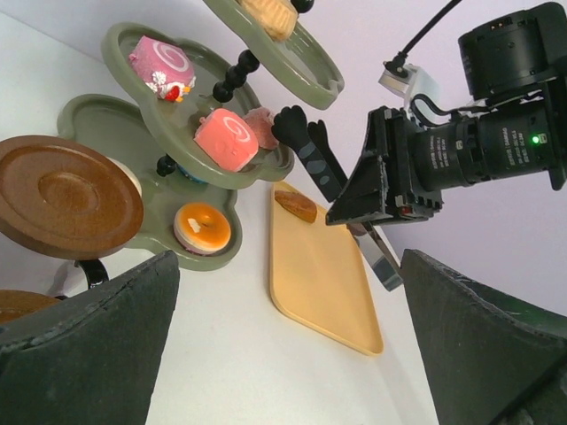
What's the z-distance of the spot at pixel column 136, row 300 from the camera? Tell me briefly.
Close to 109 millimetres.
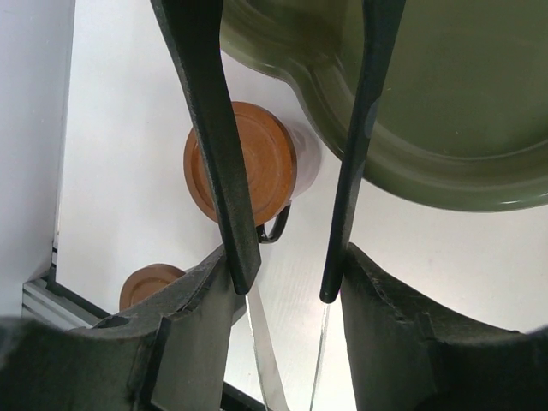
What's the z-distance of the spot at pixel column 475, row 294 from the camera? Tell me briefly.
Close to 337 millimetres.
